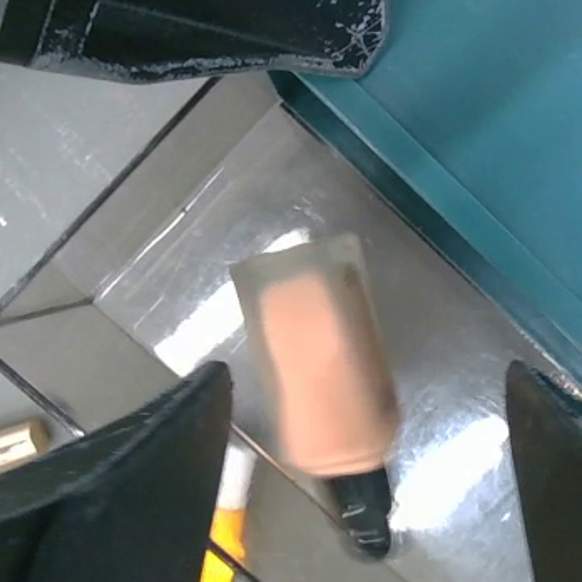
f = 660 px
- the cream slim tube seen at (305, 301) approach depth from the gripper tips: 4 centimetres
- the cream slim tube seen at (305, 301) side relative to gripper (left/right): left
